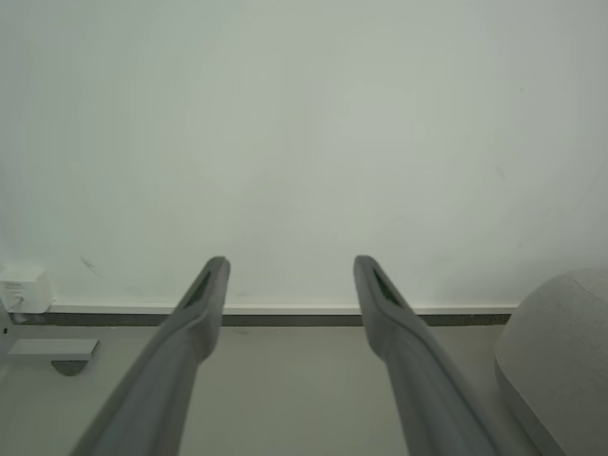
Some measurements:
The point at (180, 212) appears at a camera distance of 62.2 centimetres.
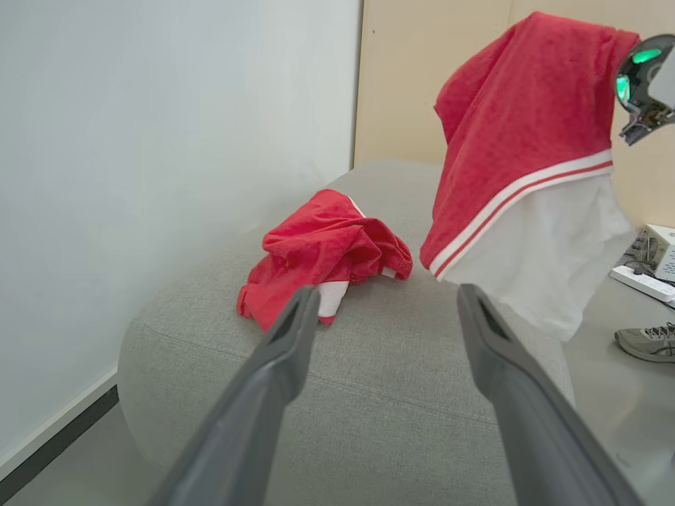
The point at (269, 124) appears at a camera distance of 98.4 centimetres.
